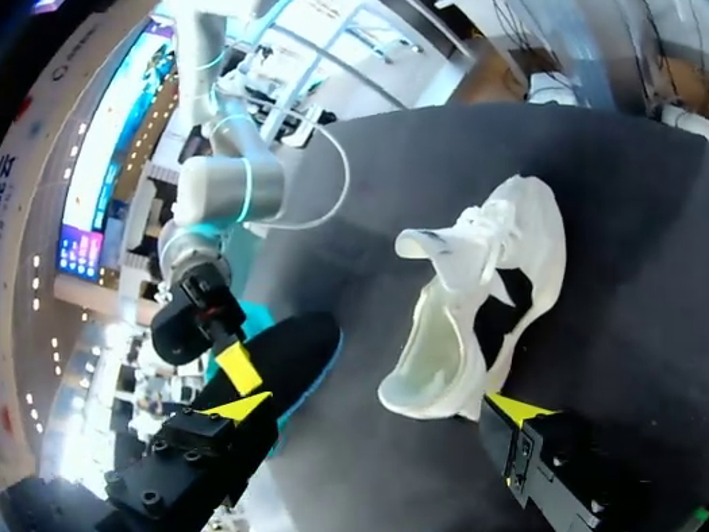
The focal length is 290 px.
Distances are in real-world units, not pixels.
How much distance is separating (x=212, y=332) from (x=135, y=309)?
6.54 m

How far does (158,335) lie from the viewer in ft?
0.79

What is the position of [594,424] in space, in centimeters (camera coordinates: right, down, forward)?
(22.8, 14.8, 16.8)

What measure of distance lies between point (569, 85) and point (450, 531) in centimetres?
124.8

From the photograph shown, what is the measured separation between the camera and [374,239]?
0.53m

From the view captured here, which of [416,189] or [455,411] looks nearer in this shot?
[455,411]

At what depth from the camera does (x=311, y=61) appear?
1791mm

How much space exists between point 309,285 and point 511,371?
50.1cm

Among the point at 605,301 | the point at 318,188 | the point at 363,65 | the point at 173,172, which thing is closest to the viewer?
the point at 605,301

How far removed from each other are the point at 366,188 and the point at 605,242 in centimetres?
48.0

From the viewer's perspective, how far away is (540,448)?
0.163 ft

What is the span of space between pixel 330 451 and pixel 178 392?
15.142 feet

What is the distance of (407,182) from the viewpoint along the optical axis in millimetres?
506

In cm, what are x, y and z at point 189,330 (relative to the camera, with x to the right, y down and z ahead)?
(-17.5, 6.3, 26.0)

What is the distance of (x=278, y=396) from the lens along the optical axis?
0.19m

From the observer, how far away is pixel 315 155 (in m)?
0.94

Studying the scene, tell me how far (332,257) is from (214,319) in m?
0.40

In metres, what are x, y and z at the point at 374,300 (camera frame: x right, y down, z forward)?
(0.034, 0.058, 0.479)

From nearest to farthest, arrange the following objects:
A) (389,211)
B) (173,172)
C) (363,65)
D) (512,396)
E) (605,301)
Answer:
(605,301), (512,396), (389,211), (363,65), (173,172)

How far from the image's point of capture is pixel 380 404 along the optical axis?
1.301ft

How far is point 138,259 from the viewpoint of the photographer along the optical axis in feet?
16.04

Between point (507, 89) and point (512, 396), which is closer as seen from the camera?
point (512, 396)

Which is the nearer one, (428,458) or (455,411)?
(455,411)
